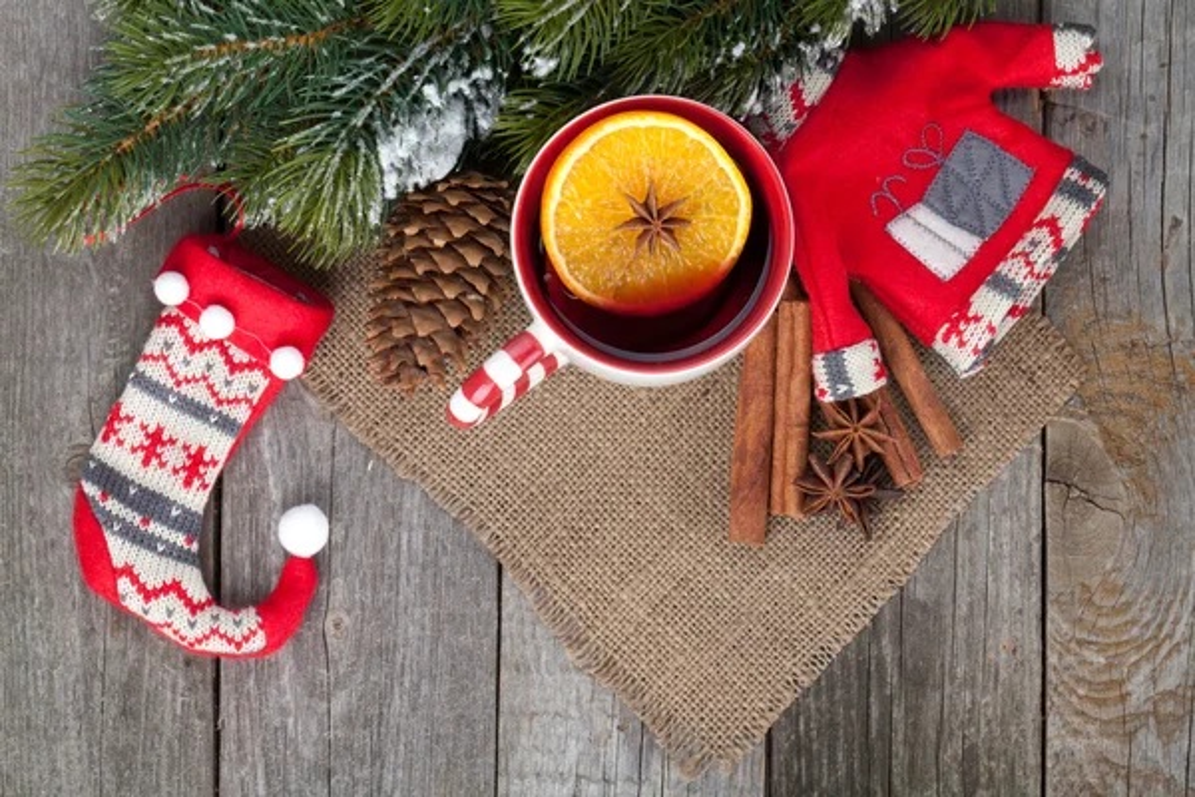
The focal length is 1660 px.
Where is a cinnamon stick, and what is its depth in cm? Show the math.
Pixel: (753, 439)
Opposite edges: (747, 542), (773, 317)
Size in the image = sqrt((773 - 747)^2 + (542 - 317)^2) = 226 px
True size: about 7.8 cm
Distance from the camera = focal length * true size / size in the image = 1660 * 7.8 / 226 = 57.3 cm
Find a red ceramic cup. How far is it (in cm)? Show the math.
Pixel: (636, 335)
Opposite edges: (449, 415), (783, 184)
Size in the image = sqrt((783 - 449)^2 + (415 - 184)^2) = 406 px
True size: about 11.8 cm
Distance from the camera = focal length * true size / size in the image = 1660 * 11.8 / 406 = 48.2 cm
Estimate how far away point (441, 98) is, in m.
0.501
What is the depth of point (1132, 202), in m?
0.587
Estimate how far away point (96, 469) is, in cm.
57.3
